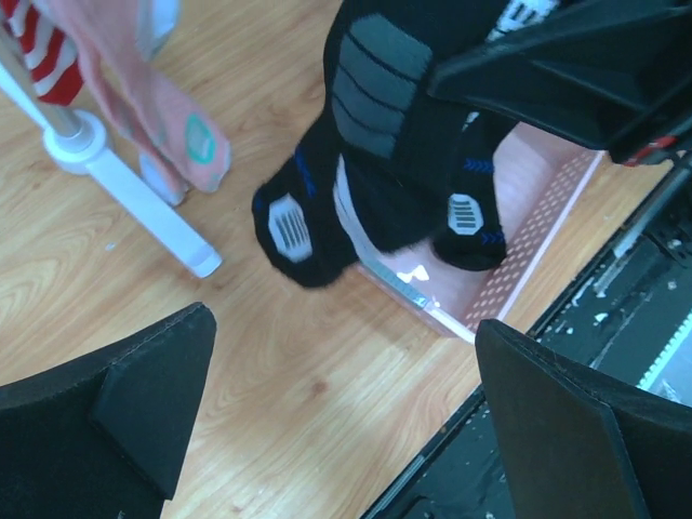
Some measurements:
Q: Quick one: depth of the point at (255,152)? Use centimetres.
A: 50.4 centimetres.
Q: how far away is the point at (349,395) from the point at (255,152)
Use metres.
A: 0.273 metres.
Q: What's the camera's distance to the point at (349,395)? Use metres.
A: 0.463 metres.
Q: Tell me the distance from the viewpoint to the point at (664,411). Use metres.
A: 0.076 metres.
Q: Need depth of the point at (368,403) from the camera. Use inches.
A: 18.3 inches.
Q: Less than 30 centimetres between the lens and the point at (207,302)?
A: No.
